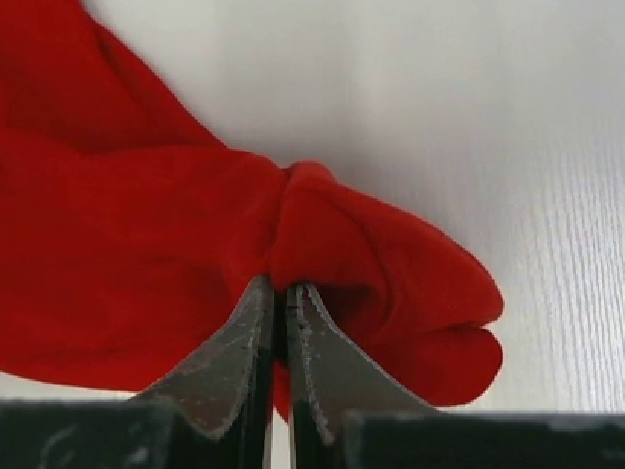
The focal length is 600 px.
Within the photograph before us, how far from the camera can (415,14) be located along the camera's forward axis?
0.977ft

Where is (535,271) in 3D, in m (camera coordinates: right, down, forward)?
(0.107, 0.018, 0.291)

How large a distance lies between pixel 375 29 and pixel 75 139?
0.18 meters

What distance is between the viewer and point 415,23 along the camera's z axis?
0.30 metres

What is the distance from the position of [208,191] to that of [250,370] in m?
0.22

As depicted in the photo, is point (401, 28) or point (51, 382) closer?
point (401, 28)

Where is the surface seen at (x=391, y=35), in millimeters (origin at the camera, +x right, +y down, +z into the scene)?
(40, -102, 301)

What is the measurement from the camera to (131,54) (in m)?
0.33

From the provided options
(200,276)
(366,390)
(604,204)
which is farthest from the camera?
(200,276)

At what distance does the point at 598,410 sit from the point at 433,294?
16.6 cm

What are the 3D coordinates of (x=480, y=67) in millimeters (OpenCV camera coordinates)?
(83, -82, 292)

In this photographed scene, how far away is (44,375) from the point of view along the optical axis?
0.35m

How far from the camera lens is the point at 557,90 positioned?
28.4 centimetres

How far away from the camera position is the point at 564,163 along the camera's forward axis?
28.5 cm

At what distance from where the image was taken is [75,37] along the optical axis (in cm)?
34.2

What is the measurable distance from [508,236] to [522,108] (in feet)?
0.20

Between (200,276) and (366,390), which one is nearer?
(366,390)

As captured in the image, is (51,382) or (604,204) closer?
(604,204)

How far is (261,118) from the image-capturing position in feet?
1.05

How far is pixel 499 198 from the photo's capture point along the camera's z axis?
293 millimetres

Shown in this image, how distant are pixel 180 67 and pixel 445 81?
146 mm

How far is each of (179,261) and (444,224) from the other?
5.56 inches

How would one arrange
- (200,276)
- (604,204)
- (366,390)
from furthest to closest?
(200,276) → (604,204) → (366,390)
